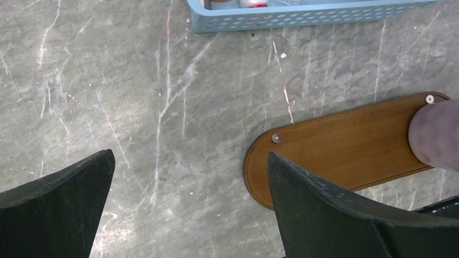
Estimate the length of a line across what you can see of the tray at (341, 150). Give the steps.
Physical size: about 10.2 cm
Opposite edges: (339, 112), (359, 189)
Apparent size = sqrt((359 - 339)^2 + (189 - 112)^2) = 80 px
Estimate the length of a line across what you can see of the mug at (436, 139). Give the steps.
Physical size: about 7.8 cm
Opposite edges: (436, 103), (436, 167)
Apparent size = 167 - 103 = 64 px
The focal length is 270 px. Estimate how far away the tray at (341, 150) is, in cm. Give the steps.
Depth = focal length * physical size / apparent size = 270 * 10.2 / 80 = 34.4 cm
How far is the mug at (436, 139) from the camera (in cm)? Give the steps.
Depth = focal length * physical size / apparent size = 270 * 7.8 / 64 = 32.9 cm
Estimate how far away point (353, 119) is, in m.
0.332
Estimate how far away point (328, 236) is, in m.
0.078
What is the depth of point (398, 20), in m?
0.369
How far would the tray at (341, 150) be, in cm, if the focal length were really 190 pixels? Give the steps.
Depth = focal length * physical size / apparent size = 190 * 10.2 / 80 = 24.2 cm
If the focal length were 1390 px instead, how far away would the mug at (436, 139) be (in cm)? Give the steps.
Depth = focal length * physical size / apparent size = 1390 * 7.8 / 64 = 169.4 cm
